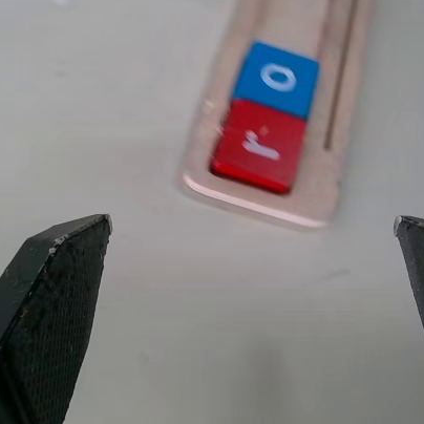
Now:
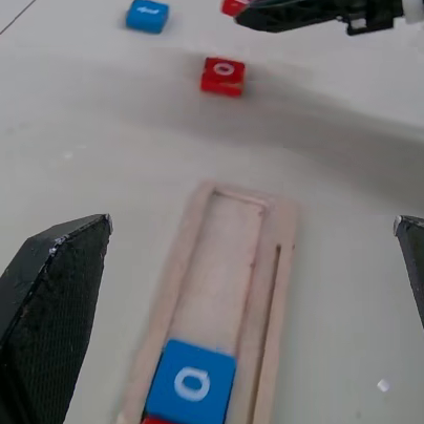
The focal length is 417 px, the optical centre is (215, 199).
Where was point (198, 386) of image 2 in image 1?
[284, 81]
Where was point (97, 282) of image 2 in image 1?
on the gripper
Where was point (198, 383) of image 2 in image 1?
[284, 78]
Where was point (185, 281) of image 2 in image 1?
[263, 4]
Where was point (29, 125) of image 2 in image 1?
out of view
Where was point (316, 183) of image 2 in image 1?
out of view
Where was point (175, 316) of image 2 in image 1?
[256, 31]
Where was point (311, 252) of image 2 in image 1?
out of view
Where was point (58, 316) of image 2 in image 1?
on the gripper
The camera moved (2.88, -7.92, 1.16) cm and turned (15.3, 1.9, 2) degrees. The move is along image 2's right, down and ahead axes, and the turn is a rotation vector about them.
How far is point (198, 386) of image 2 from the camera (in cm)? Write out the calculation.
Match in image 1: (284, 81)
Lens distortion: small
With the camera's turn undone = (284, 81) rotated by (-15.3, -1.9, -2) degrees = (265, 194)
Parallax in y = 194 - 386 = -192 px
Pixels from centre = 194 - 199 = -5 px
Depth = (focal length * move down - pixels from centre * move ahead) / parallax = (417 * (-7.92) - (-5) * 1.16) / (-192) = (-3302.64 - (-5.8)) / (-192) = -3296.84 / (-192) = 17.2 cm
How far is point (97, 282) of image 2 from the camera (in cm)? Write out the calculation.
Match in image 1: it moves with the camera, so can't triangulate
Depth by eye ~ 9.4 cm
